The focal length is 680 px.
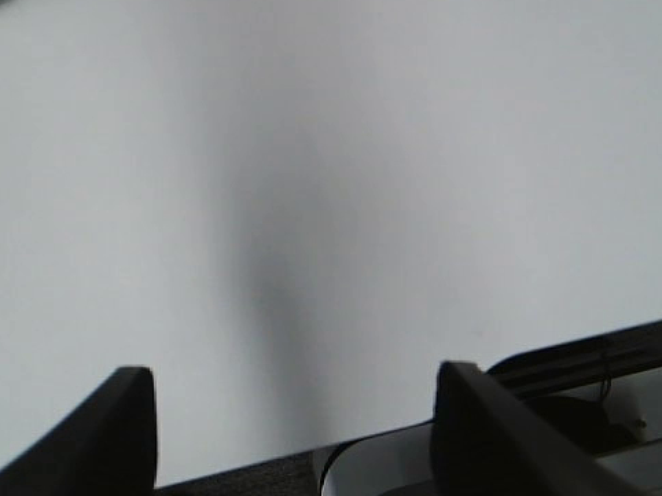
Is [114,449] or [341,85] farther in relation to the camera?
[341,85]

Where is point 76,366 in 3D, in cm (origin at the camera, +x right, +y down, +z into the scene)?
(-13.2, 6.1, 34.6)

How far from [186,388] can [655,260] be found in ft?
0.848

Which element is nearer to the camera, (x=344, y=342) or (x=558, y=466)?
(x=558, y=466)

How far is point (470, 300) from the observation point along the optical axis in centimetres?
36.6

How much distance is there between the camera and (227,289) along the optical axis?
13.92 inches

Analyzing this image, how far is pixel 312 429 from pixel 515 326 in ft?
0.396

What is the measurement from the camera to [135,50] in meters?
0.349

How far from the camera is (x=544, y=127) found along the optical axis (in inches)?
14.55

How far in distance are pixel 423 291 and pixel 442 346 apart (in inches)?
1.21

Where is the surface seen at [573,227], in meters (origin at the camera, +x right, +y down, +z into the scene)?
(0.129, -0.011, 0.371)

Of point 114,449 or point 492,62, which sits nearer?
point 114,449

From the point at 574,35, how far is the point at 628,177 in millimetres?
82

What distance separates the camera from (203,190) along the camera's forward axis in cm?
35.2

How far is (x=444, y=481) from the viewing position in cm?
11.7

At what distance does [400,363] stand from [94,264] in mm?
169

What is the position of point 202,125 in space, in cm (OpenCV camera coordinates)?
(-6.8, -6.4, 35.2)

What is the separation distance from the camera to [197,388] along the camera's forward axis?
1.155 ft

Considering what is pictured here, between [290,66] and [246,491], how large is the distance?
1.130 m

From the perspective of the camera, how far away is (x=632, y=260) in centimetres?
37.5

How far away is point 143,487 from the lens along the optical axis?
10.9 cm
